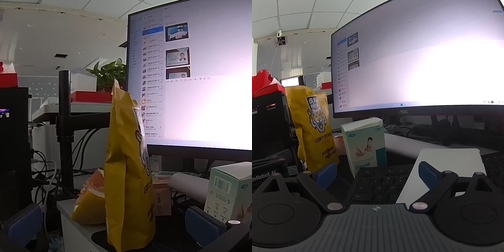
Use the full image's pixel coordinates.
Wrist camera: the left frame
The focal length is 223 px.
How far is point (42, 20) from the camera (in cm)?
266.0
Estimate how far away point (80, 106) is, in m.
0.84
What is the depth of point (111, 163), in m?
0.27
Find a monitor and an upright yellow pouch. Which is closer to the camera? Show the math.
Monitor: at (250, 77), depth ≈ 32.4 cm
Upright yellow pouch: at (128, 172), depth ≈ 26.6 cm
Depths: 26.6 < 32.4
Closer to the camera: upright yellow pouch
